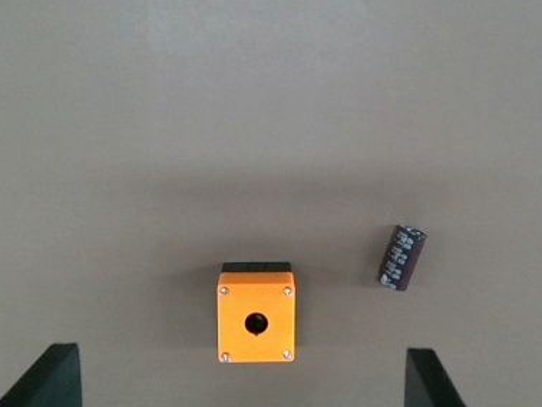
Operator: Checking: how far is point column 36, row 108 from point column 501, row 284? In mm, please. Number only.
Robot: 503
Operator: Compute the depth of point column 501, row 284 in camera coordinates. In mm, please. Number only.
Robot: 584
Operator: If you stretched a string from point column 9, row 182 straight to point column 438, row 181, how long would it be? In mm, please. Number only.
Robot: 427
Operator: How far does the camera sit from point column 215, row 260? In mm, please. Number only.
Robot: 573
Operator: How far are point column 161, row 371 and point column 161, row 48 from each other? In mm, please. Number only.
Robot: 334
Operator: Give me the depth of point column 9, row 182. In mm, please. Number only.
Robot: 551
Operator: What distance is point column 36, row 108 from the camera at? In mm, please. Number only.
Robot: 535
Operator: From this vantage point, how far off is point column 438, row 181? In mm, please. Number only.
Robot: 557
